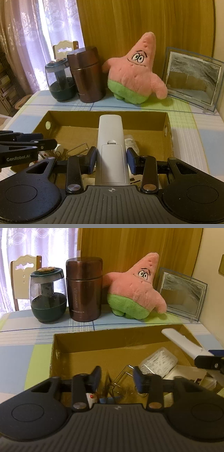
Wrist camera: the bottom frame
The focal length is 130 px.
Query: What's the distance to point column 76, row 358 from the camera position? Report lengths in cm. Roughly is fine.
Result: 29 centimeters.
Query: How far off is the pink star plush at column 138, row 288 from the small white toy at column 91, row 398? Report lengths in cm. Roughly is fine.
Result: 31 centimeters.
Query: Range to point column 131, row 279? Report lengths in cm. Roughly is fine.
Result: 36 centimeters.
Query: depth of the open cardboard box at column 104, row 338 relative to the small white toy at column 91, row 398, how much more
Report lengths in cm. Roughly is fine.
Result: 11 centimeters.
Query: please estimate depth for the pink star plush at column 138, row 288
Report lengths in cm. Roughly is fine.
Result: 35 centimeters.
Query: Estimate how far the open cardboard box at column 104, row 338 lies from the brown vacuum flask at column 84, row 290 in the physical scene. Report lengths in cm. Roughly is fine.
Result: 16 centimeters.
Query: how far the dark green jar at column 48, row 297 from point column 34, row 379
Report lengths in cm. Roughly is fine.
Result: 23 centimeters.
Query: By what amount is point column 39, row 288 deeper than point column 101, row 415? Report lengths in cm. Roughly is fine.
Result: 25 centimeters.
